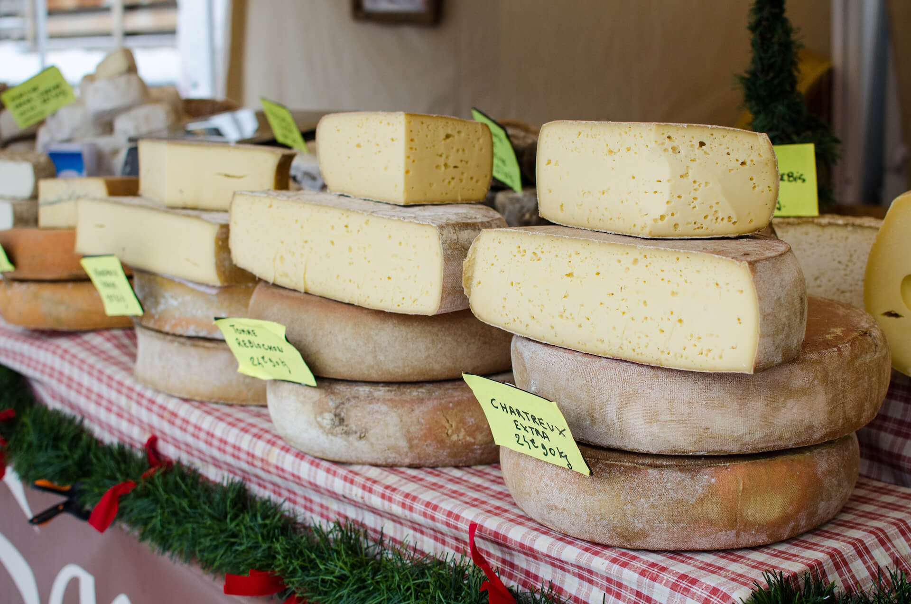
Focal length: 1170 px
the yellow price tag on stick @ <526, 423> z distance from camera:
36in
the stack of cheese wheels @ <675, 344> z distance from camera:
34in
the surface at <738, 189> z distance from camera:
35in
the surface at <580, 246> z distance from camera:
35in
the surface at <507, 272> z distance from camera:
37in
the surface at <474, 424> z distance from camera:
43in
